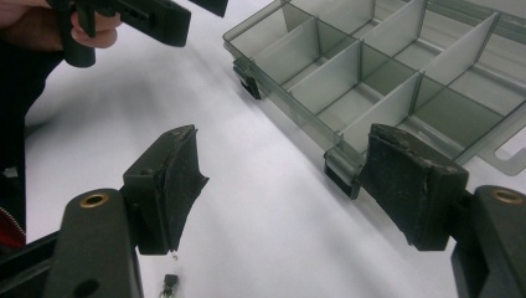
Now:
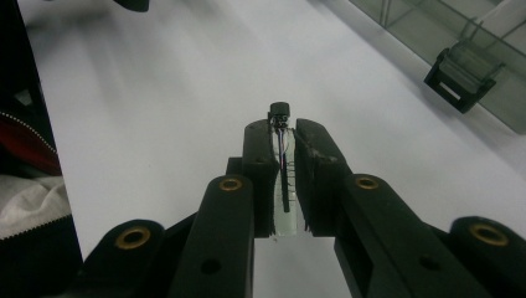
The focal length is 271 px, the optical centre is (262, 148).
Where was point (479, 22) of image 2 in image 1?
[340, 134]
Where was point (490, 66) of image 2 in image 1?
[353, 166]
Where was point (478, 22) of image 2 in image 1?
[340, 134]
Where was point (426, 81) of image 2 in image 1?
[325, 172]
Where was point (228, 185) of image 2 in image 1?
on the gripper
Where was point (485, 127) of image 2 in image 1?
[372, 210]
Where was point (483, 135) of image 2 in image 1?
[370, 218]
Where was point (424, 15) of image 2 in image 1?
[312, 124]
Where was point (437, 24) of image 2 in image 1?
[320, 131]
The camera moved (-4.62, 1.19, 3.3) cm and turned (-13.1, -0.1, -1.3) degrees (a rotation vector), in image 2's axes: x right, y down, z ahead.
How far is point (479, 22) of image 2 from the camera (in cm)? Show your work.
Match in image 1: (340, 134)
Lens distortion: small
With the camera's turn undone = (340, 134) rotated by (13.1, 0.1, 1.3) degrees = (345, 72)
Parallax in x = 345 - 479 = -134 px
Pixels from centre = 345 - 262 = 83 px
Depth = (focal length · move right - pixels from centre · move ahead) / parallax = (271 · (-4.62) - 83 · 3.3) / (-134) = (-1252.02 - 273.9) / (-134) = -1525.92 / (-134) = 11.4 cm
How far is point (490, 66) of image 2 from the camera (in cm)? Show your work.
Match in image 1: (353, 166)
Lens distortion: small
With the camera's turn undone = (353, 166) rotated by (13.1, 0.1, 1.3) degrees = (355, 106)
Parallax in x = 355 - 490 = -135 px
Pixels from centre = 355 - 262 = 93 px
Depth = (focal length · move right - pixels from centre · move ahead) / parallax = (271 · (-4.62) - 93 · 3.3) / (-135) = (-1252.02 - 306.9) / (-135) = -1558.92 / (-135) = 11.5 cm
